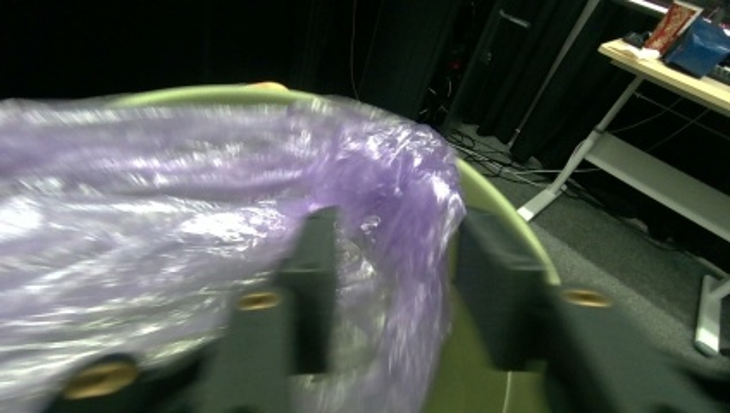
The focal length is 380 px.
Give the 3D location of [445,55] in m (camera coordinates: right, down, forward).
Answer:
(0.341, -0.635, 1.574)

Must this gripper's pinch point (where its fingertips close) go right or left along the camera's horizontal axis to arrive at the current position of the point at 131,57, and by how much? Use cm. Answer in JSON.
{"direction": "left", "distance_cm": 71.5}

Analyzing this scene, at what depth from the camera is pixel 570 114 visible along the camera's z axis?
72.89 inches

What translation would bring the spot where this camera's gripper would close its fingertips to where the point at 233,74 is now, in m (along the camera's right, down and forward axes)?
(-0.495, -0.496, 1.274)

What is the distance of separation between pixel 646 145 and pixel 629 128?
0.106m

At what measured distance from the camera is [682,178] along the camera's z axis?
1556 mm

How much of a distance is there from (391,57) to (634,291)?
1.349 meters

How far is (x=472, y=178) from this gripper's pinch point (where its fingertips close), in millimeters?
98

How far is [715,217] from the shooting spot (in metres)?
1.496

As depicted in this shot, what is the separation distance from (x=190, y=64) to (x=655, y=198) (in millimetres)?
2070

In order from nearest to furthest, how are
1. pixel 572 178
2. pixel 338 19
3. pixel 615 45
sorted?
pixel 615 45, pixel 338 19, pixel 572 178

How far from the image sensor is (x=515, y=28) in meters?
1.411

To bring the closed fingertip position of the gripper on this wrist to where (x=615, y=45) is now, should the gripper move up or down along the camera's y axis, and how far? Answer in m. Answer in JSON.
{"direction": "up", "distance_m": 0.533}

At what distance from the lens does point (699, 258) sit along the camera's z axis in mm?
1733

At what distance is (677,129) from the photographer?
156.6 centimetres

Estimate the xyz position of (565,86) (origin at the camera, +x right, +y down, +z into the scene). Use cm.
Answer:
(96.2, -57.2, 177.8)

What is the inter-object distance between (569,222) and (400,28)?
45.54 inches

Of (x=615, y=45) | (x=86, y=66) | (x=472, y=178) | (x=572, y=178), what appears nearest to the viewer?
(x=472, y=178)

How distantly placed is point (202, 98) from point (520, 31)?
1.524 metres

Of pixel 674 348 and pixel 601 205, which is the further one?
pixel 601 205

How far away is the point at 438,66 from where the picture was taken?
5.176 ft

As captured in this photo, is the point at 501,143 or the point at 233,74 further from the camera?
the point at 501,143

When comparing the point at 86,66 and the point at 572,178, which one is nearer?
the point at 86,66

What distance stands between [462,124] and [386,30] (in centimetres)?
92.9

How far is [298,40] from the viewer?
1.431 metres

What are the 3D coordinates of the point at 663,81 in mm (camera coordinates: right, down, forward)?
(916, -382, 1136)

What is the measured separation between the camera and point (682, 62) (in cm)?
115.6
